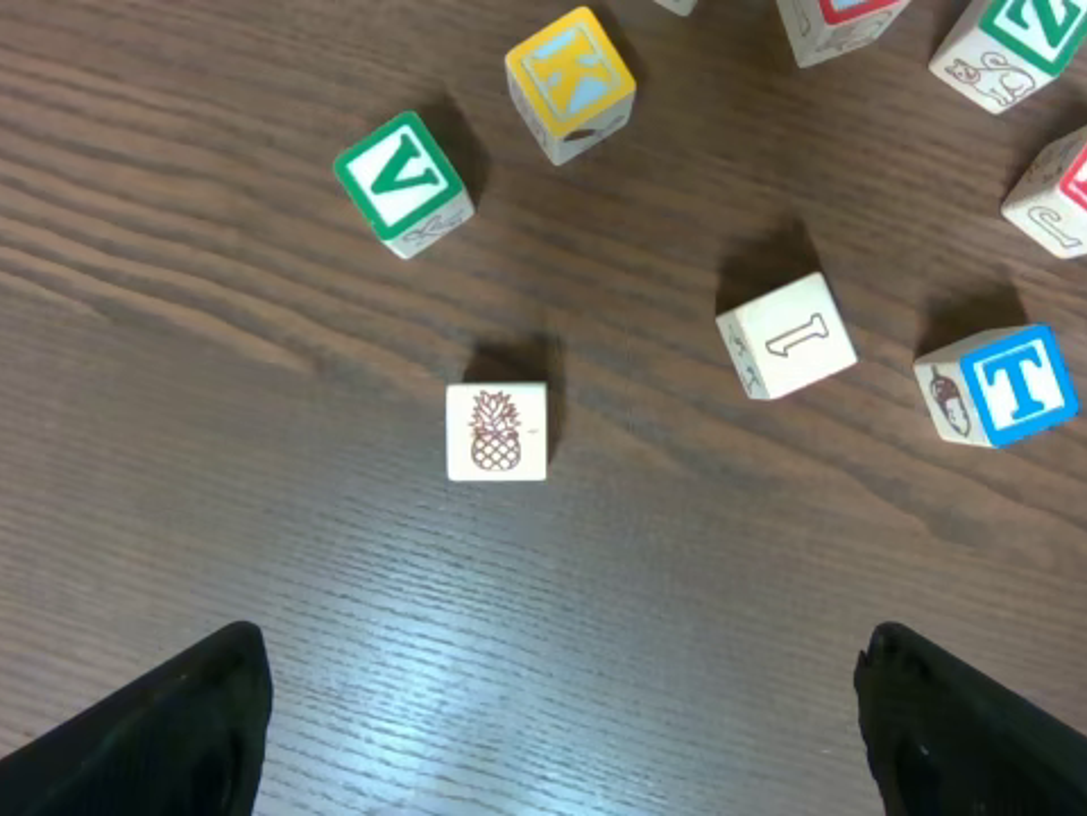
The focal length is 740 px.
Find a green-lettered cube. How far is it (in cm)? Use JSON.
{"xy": [404, 184], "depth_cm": 22.0}
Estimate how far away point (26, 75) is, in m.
0.250
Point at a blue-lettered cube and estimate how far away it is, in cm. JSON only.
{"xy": [997, 386], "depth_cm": 22.2}
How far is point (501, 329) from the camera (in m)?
0.252
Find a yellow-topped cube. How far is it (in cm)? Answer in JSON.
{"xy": [569, 80], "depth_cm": 22.0}
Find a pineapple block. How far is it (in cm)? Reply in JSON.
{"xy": [494, 409], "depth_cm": 22.3}
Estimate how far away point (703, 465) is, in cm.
25.4
